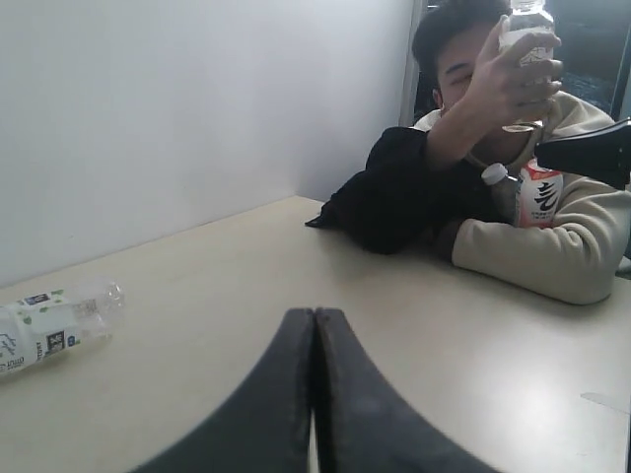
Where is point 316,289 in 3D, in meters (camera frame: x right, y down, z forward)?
(0.005, 0.106, 0.686)

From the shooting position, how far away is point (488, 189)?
2.742 feet

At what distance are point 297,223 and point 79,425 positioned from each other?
57.7 centimetres

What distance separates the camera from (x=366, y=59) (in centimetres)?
120.3

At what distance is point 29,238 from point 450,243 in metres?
0.62

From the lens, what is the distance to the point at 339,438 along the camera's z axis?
0.218ft

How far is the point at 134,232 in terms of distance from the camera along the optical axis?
0.78m

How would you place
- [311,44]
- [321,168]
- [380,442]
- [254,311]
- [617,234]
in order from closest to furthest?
[380,442] < [254,311] < [617,234] < [311,44] < [321,168]

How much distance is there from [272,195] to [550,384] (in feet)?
2.20

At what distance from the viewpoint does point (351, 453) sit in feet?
0.20

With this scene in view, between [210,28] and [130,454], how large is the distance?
64.2 centimetres

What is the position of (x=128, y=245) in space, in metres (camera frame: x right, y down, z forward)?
(-0.297, 0.050, 0.782)

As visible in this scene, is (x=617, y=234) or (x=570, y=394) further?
(x=617, y=234)

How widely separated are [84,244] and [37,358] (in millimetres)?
271

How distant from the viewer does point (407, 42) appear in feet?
4.40

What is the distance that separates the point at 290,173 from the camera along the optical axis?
108.2 cm

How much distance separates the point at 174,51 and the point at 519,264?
0.61m

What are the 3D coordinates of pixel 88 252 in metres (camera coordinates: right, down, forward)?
(-0.336, 0.057, 0.728)

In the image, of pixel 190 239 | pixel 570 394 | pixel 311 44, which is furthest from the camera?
pixel 311 44

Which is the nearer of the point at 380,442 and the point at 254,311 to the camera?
the point at 380,442

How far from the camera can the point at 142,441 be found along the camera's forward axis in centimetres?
40.7

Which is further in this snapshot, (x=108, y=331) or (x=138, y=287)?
(x=138, y=287)

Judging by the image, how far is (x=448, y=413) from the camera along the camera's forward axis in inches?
18.13
